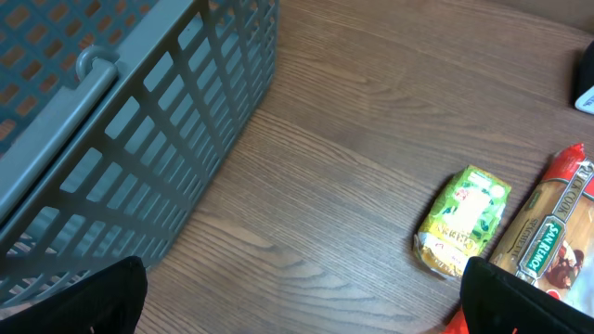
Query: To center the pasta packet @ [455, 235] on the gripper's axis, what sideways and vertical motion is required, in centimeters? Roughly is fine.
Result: Right by 18 cm and down by 15 cm
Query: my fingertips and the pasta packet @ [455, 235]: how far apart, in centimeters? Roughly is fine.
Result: About 31 cm
